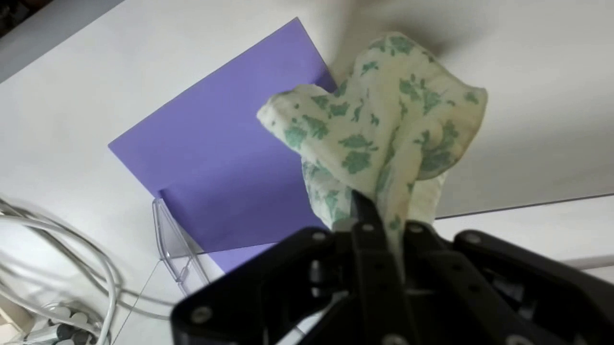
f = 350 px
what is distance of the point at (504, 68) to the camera 34.1 centimetres
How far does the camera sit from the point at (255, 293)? 9.2 centimetres
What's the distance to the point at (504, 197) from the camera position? 40.6 centimetres
